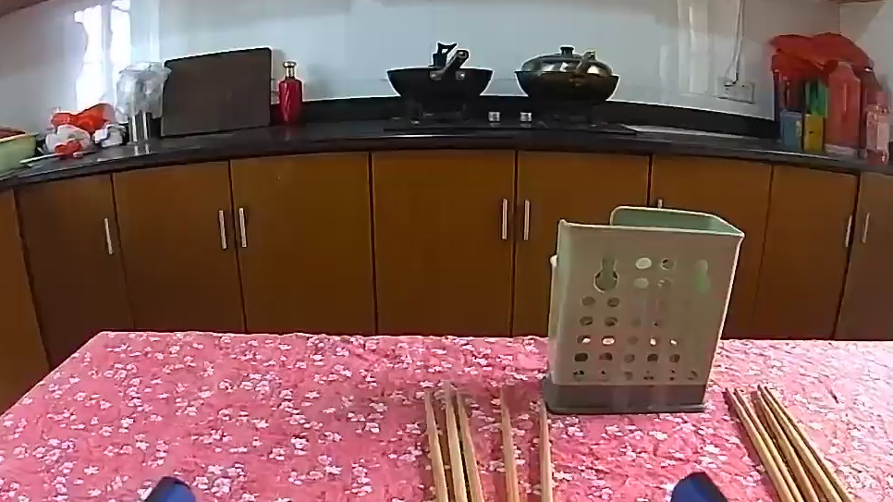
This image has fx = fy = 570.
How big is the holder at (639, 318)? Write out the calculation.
True size ≈ 15.8 cm
Edges: (632, 413), (651, 207)
Size in pixels = √((651 - 632)² + (413 - 207)²) = 207 px
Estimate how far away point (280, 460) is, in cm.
35.9
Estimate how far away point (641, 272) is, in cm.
36.8
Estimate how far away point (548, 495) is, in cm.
31.9
